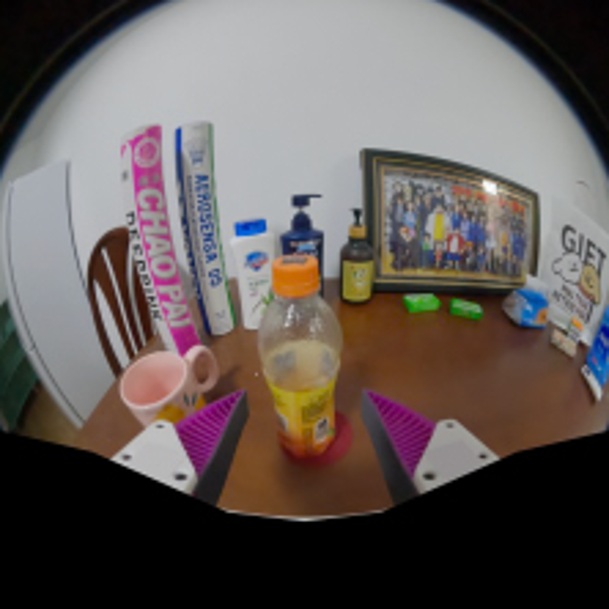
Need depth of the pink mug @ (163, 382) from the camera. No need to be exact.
263mm
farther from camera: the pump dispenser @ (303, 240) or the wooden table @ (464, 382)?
the pump dispenser
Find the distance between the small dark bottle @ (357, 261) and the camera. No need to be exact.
481mm
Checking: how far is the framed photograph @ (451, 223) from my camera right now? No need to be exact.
505mm
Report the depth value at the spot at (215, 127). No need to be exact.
505mm
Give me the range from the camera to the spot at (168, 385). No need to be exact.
267mm
